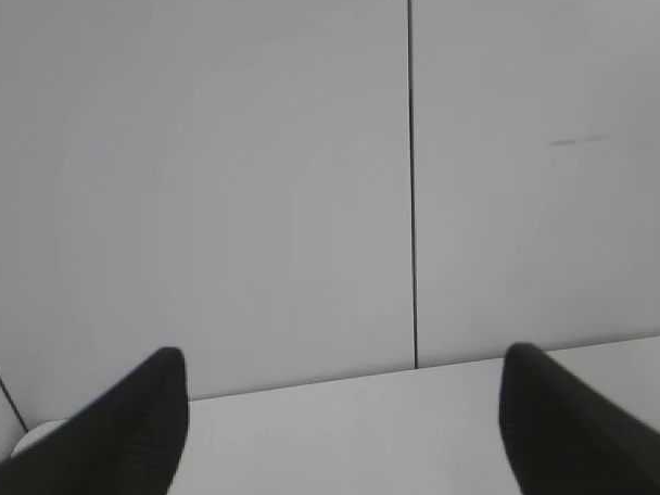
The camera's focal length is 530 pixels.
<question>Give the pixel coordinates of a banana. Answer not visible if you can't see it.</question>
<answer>not visible</answer>
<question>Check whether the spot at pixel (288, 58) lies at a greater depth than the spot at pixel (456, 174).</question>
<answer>No.</answer>
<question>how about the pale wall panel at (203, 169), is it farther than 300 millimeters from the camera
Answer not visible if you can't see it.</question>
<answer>Yes.</answer>
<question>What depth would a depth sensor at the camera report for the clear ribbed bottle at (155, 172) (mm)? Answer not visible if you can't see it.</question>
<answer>not visible</answer>
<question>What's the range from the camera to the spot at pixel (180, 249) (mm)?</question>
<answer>462 millimeters.</answer>
